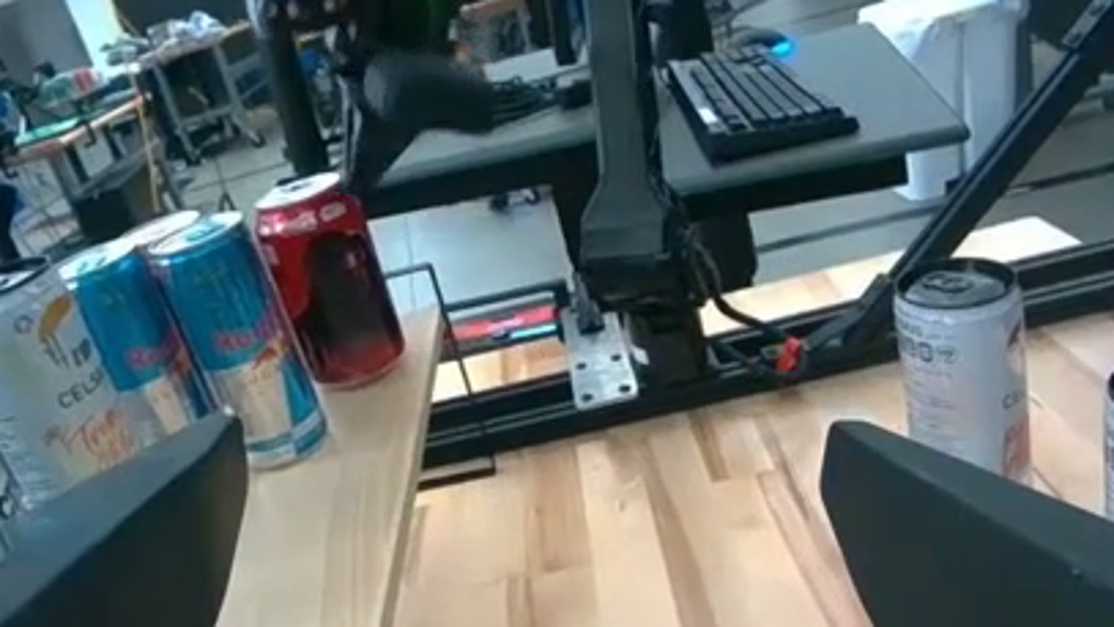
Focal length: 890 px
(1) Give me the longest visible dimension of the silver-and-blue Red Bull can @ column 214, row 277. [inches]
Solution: I'd put the silver-and-blue Red Bull can @ column 214, row 277 at 5.3 inches.
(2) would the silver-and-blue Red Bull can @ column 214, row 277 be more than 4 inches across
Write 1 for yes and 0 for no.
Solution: 0
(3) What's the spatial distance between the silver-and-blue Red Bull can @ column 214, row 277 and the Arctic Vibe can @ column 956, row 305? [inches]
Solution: 14.4 inches or so.
